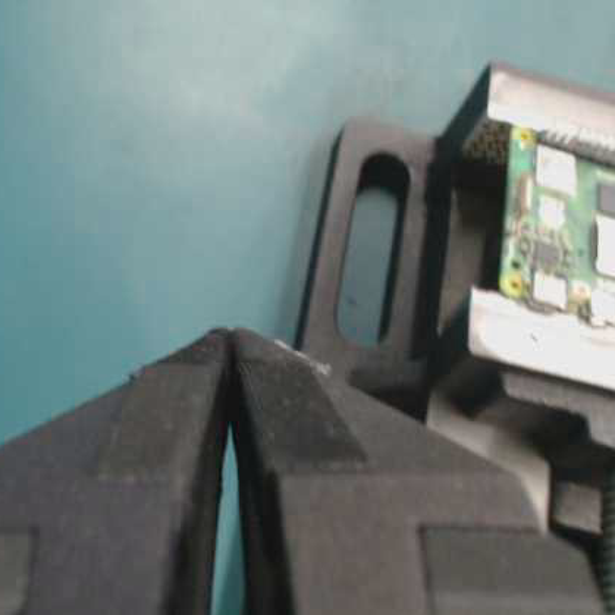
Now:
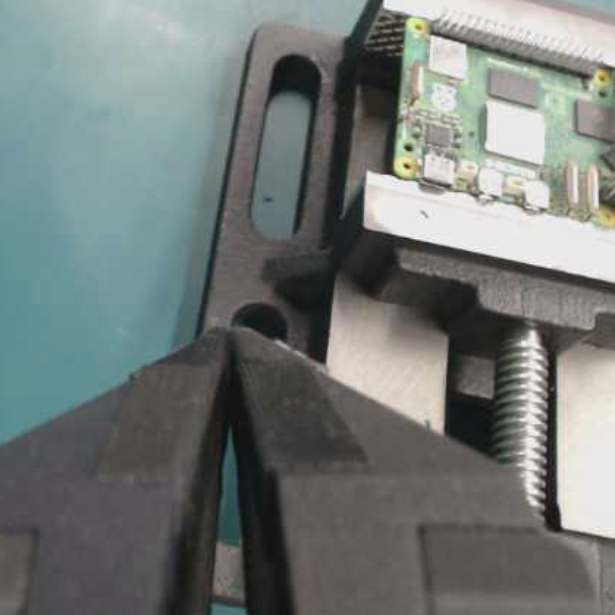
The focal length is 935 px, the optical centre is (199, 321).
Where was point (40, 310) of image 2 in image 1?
hidden
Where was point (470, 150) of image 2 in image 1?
[580, 269]
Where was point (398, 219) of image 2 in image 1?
[505, 342]
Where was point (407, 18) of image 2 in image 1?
[512, 127]
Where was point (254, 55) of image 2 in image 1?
[341, 150]
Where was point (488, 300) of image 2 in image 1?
[597, 431]
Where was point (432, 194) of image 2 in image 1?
[540, 316]
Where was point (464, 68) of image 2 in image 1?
[573, 181]
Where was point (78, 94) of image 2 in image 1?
[160, 184]
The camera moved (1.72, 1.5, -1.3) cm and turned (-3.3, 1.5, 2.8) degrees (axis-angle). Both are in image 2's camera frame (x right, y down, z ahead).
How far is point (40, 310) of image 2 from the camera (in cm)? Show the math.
In image 1: hidden, so can't triangulate
Estimated depth ≈ 27.9 cm
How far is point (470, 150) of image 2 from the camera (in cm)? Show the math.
In image 1: (580, 269)
Lens distortion: small
Without the rotation = (580, 269) rotated by (3.3, -1.5, -2.8) degrees = (549, 198)
Shift in x = 549 − 470 = 79 px
Pixels from centre = 549 − 199 = 350 px
Depth = (focal length × move right − pixels from centre × move ahead) / shift = (935 × 1.72 − 350 × (-1.3)) / 79 = (1608.2 − (-455)) / 79 = 2063.2 / 79 = 26.1 cm
